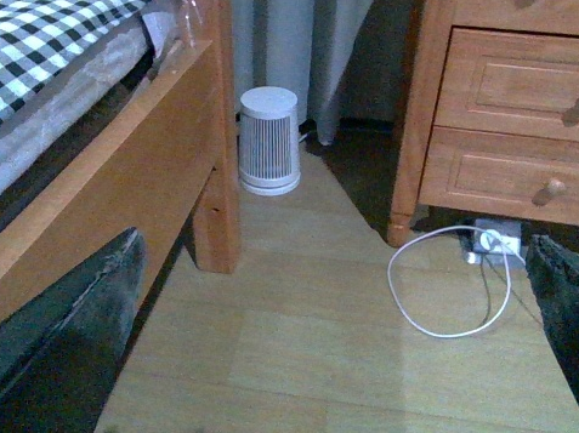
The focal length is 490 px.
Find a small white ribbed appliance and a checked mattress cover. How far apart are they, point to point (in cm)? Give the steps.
Small white ribbed appliance: pixel (270, 140), depth ≈ 92.6 cm
Checked mattress cover: pixel (0, 21), depth ≈ 30.2 cm
Difference in the image plane ≈ 15.5 cm
Depth difference = 92.6 - 30.2 = 62.4 cm
Straight-line distance = √(difference in the image plane² + depth difference²) = √(15.5² + 62.4²) = 64.3 cm
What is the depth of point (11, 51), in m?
0.283
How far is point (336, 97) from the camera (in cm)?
106.8
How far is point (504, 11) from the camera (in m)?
0.607
